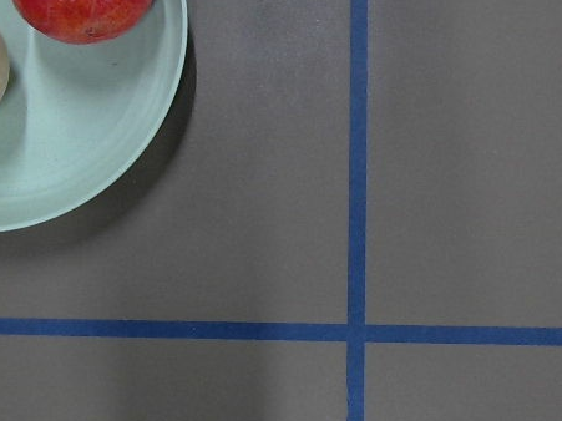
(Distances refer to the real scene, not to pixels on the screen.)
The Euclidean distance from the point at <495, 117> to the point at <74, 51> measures 251 millimeters.
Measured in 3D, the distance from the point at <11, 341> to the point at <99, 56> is 178 millimeters.
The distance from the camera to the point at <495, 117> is 336 millimeters.
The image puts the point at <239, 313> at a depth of 334 millimeters.
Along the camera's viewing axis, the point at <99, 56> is 341 millimeters out.
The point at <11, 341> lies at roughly 338 millimeters from the camera.
